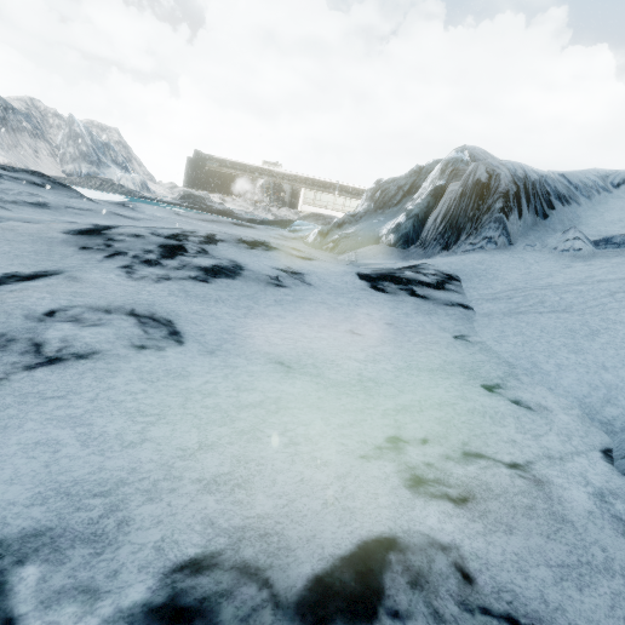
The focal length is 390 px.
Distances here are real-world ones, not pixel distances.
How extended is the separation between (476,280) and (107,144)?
39.2 m

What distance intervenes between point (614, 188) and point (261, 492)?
13.7m

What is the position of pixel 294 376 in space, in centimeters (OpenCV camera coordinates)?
(-10, 39, 245)

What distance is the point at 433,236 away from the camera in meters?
10.0

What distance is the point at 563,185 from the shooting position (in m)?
9.98

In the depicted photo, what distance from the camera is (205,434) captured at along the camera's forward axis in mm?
1698

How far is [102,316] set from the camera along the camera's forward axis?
2.63 m

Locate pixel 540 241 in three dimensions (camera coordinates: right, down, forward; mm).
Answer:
(4856, -1518, 7965)

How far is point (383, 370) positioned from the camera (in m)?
2.85

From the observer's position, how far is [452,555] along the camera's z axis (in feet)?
4.07

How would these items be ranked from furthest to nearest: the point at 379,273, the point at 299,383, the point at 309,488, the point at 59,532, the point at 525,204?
1. the point at 525,204
2. the point at 379,273
3. the point at 299,383
4. the point at 309,488
5. the point at 59,532

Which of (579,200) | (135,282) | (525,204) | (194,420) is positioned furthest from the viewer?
(579,200)

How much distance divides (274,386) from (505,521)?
1258 mm

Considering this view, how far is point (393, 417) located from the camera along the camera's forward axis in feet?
6.98

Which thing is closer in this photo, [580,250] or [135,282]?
[135,282]

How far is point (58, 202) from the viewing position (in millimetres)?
9554

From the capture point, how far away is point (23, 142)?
94.9 ft

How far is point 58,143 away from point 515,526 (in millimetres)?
41041

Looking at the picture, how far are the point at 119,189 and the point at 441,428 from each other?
26399mm

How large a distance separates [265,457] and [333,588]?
0.61m

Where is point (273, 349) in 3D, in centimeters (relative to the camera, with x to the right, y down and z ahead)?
(-28, 26, 283)

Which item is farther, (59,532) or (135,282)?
(135,282)

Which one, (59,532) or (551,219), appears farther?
(551,219)
